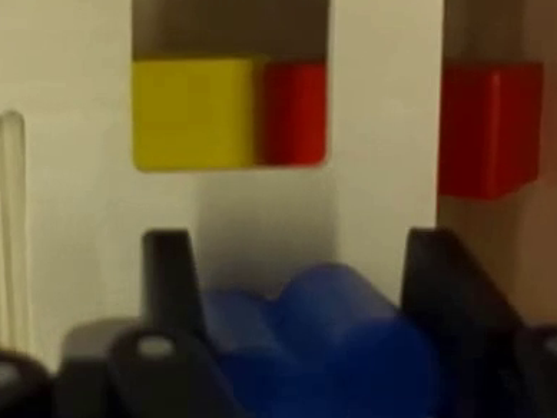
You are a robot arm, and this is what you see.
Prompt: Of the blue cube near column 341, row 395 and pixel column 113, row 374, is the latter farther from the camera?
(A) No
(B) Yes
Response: A

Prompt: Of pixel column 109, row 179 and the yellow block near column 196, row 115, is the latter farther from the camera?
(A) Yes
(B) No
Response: A

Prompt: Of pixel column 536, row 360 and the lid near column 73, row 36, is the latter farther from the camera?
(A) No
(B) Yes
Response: B

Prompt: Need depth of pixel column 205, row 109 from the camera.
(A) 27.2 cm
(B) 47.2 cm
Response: A

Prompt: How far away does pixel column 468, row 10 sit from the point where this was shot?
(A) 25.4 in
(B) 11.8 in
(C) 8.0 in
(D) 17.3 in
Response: B

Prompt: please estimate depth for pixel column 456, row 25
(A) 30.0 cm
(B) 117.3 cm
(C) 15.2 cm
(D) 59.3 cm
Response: A

